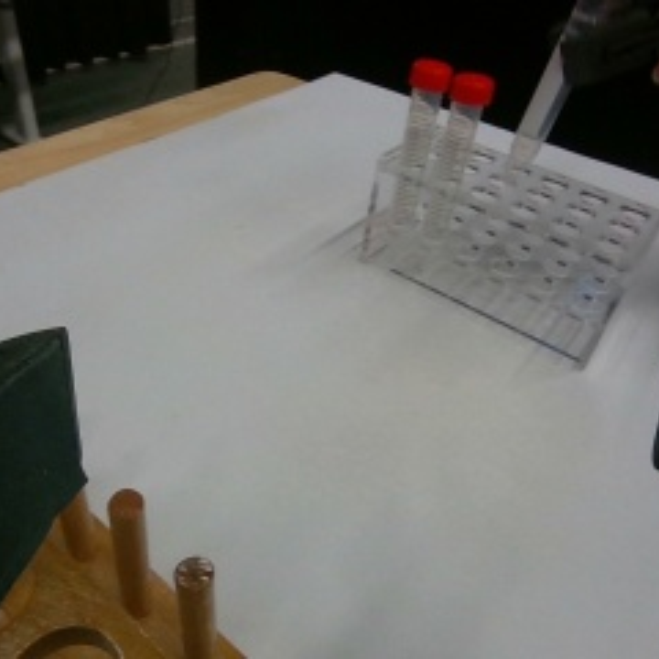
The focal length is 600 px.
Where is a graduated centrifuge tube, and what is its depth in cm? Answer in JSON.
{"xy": [473, 89], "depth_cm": 30.9}
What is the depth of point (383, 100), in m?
0.636
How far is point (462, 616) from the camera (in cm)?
22.3
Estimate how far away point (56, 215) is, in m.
0.408
